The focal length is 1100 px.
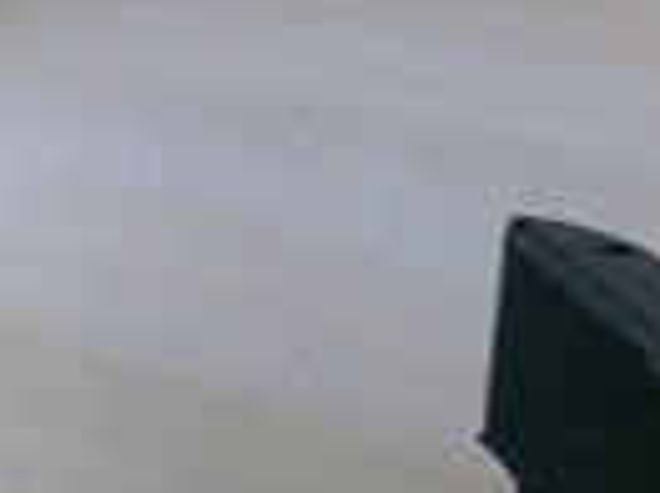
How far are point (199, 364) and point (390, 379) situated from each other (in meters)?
0.032

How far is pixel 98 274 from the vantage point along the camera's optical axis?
192 mm

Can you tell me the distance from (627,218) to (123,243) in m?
0.085

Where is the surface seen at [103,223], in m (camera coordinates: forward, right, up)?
(0.194, -0.041, 0.004)

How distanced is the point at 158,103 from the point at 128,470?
6.6 cm

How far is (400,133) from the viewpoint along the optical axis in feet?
0.652

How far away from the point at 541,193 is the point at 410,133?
0.079 ft

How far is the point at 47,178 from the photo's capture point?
0.195m

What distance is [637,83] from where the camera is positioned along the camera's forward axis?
0.663ft

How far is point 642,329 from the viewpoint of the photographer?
0.088 meters

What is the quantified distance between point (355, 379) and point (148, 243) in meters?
0.043

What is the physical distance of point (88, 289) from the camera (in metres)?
0.191

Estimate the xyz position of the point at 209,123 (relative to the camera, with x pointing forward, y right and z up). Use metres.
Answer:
(0.198, -0.022, 0.022)

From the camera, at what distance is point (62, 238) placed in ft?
0.633

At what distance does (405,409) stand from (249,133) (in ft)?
0.181

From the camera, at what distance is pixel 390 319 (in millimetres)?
192

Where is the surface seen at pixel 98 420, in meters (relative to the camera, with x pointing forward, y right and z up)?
(0.187, -0.040, -0.030)

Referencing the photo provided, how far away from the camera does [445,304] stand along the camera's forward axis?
19.3 cm
